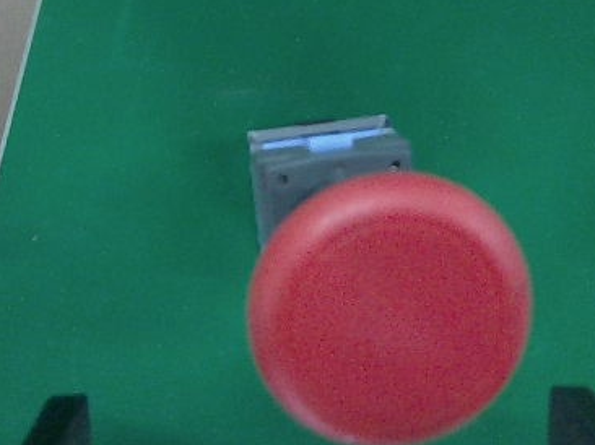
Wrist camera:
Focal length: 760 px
Input: how far is the red button off the gripper centerline, left or right?
Output: 0.4 in right
Input: Report the depth value at the red button.
[A] 10.5 in
[B] 22.8 in
[C] 4.8 in
[D] 49.6 in
Output: C
Input: Seen from my wrist camera, is the red button above or below my line, and how far?
[A] 1.4 in up
[B] 1.4 in down
Output: A
